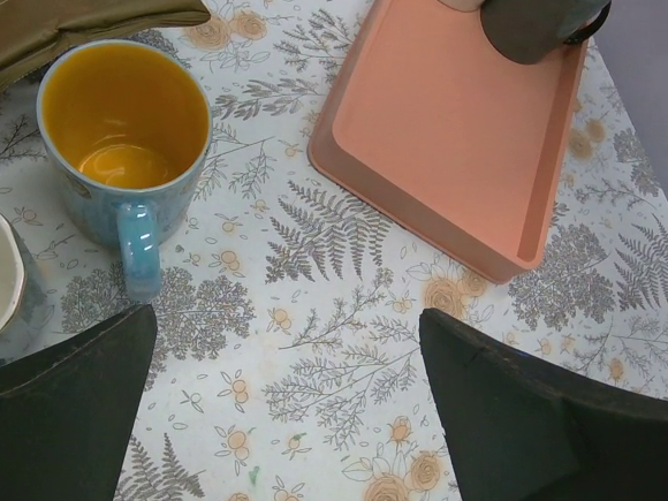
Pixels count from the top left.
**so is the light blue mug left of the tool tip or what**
yes

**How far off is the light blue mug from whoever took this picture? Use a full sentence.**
From where the picture was taken, the light blue mug is about 26.8 centimetres away.

